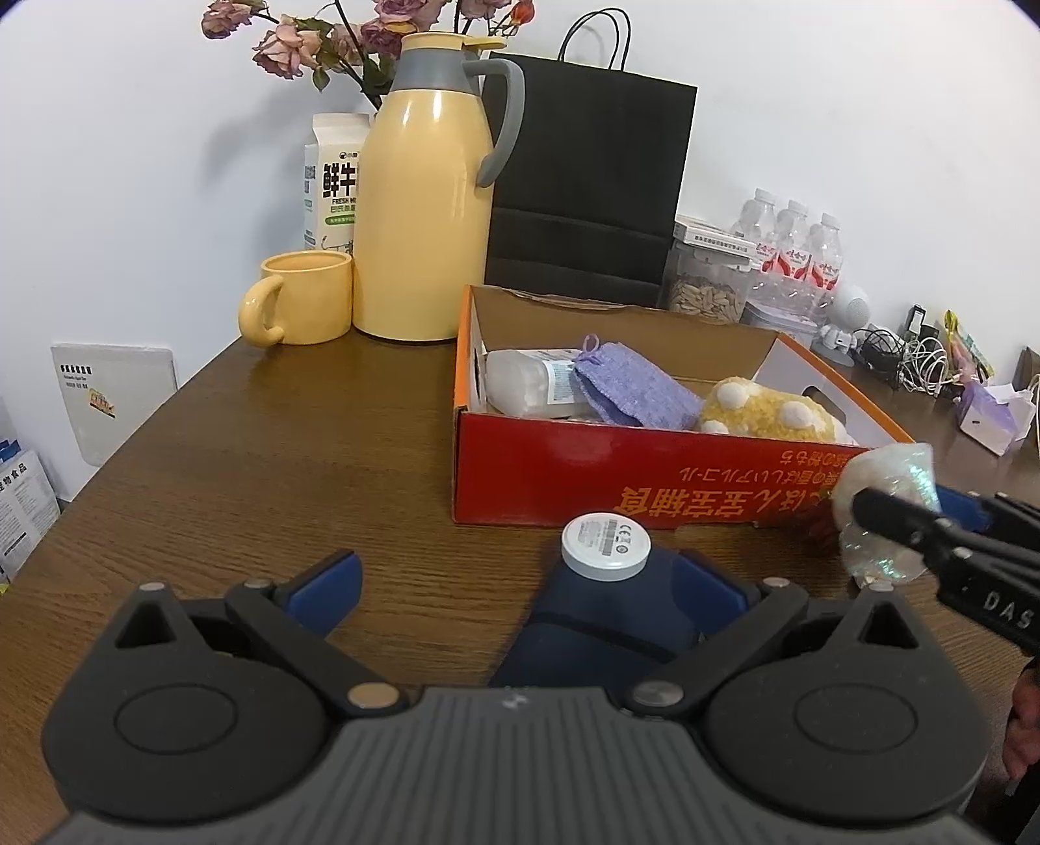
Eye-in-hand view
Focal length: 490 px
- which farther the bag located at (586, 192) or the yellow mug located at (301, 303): The bag
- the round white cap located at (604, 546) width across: 4.0 cm
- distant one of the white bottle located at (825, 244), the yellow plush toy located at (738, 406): The white bottle
